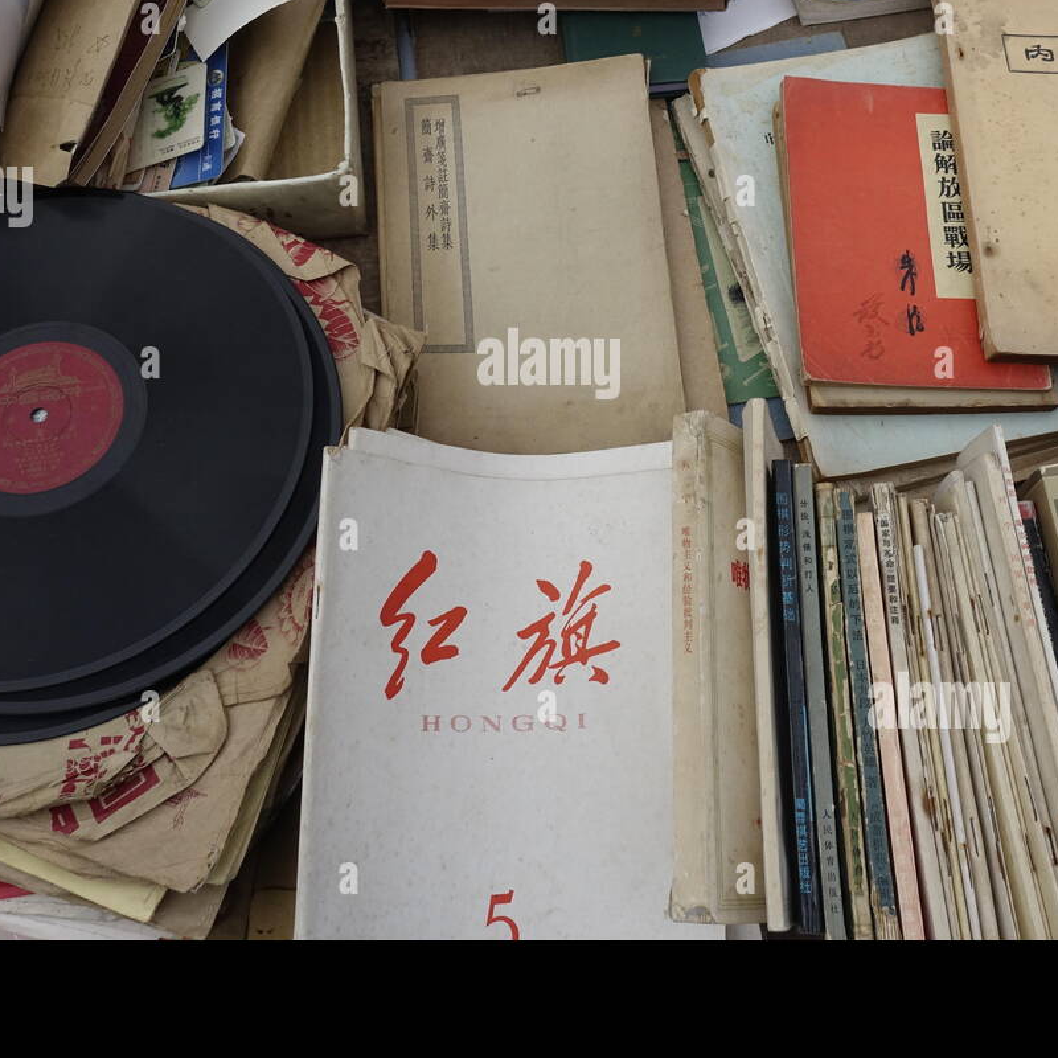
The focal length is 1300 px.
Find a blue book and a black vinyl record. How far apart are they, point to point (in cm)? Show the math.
Blue book: at (795, 698), depth ~ 47.0 cm
Black vinyl record: at (31, 443), depth ~ 56.8 cm
Difference across the image ~ 32.9 cm
Depth difference = 56.8 - 47.0 = 9.8 cm
Distance = sqrt(difference across the image**2 + depth difference**2) = sqrt(32.9**2 + 9.8**2) = 34.3 cm
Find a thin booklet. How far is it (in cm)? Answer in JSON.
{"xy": [489, 696], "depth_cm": 53.9}
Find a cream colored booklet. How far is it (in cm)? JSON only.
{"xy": [714, 684], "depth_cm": 47.2}
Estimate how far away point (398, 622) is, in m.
0.530
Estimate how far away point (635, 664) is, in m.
0.547
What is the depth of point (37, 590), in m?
0.533
